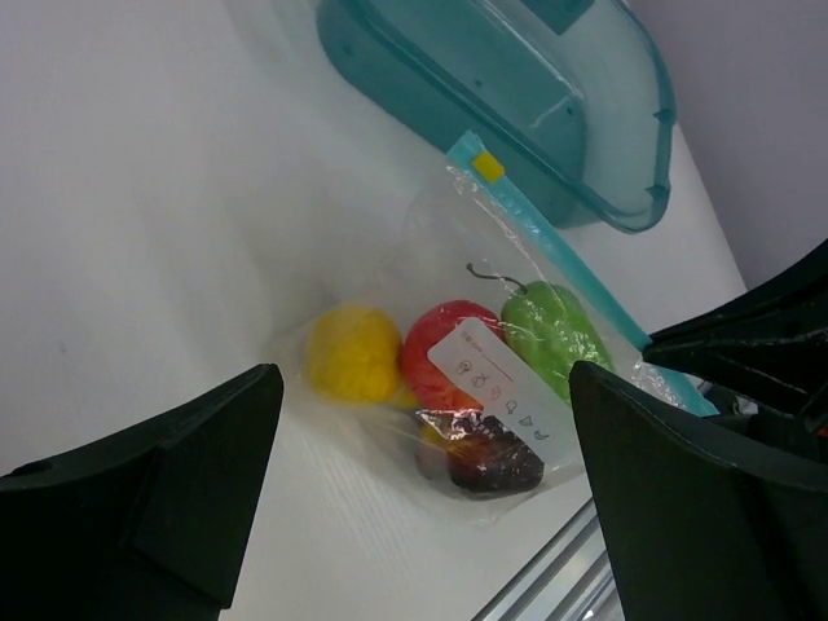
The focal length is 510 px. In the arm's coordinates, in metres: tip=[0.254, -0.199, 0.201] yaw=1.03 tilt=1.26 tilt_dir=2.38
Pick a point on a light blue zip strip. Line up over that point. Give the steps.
Light blue zip strip: pixel (470, 148)
Where the gripper would land: (252, 428)
Error right in the picture ~ 0.048 m
Error up in the picture ~ 0.121 m
Picture right, in the arm's axes = (cos(yaw), sin(yaw)) = (cos(1.03), sin(1.03)) = (0.515, 0.857)
Picture up, in the arm's axes = (-sin(yaw), cos(yaw)) = (-0.857, 0.515)
Move = error right * picture right + error up * picture up = 0.048 * (0.515, 0.857) + 0.121 * (-0.857, 0.515) = (-0.079, 0.103) m
New position = tip + move = (0.254, -0.199) + (-0.079, 0.103) = (0.175, -0.096) m
Length of the move = sqrt((-0.079)**2 + 0.103**2) = 0.130 m
Already lined up (within 0.02 m)? 0.130 >= 0.02, so no
